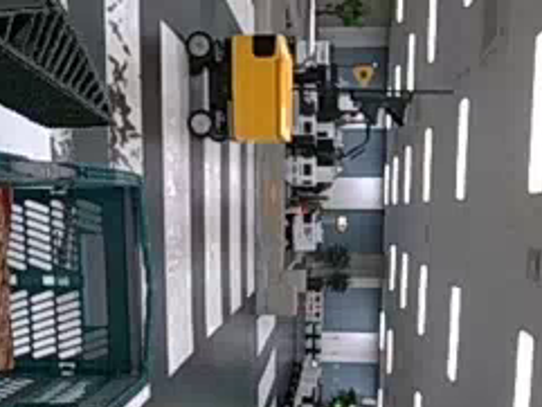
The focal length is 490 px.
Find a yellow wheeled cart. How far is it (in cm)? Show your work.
Pixel: (246, 61)
Endpoints: (240, 37), (240, 140)
Apparent span = 140 − 37 = 103 px
Actual span ≈ 70.4 cm
Distance from the camera = focal length × actual span ÷ apparent span = 490 × 70.4 ÷ 103 = 334.9 cm
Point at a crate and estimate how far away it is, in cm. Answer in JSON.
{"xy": [77, 232], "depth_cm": 46.4}
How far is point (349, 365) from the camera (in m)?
13.88
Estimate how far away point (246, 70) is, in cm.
342.7
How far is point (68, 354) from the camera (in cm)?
47.7
